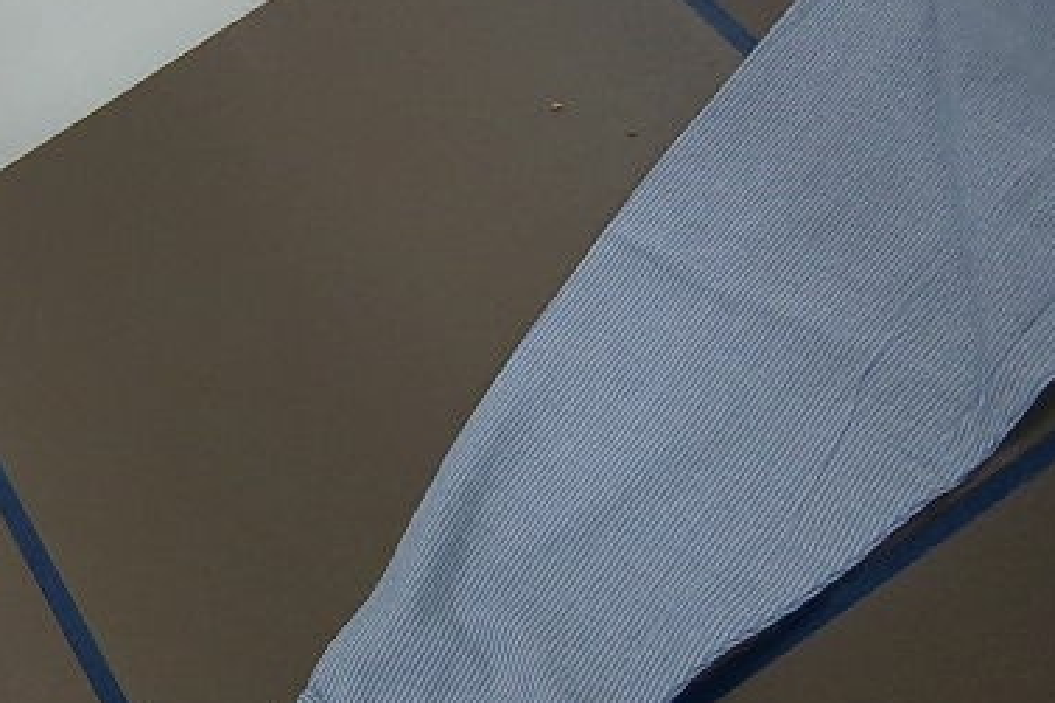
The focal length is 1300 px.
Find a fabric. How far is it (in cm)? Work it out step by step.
Position in the image: (966, 161)
Edges: (667, 161), (967, 470)
Span in the image = sqrt((967 - 667)**2 + (470 - 161)**2) = 431 px
Physical span ~ 18.5 cm
Distance = focal length * physical span / span in the image = 1300 * 18.5 / 431 = 55.8 cm
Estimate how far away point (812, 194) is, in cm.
57.5
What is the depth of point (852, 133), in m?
0.58
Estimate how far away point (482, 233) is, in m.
0.60
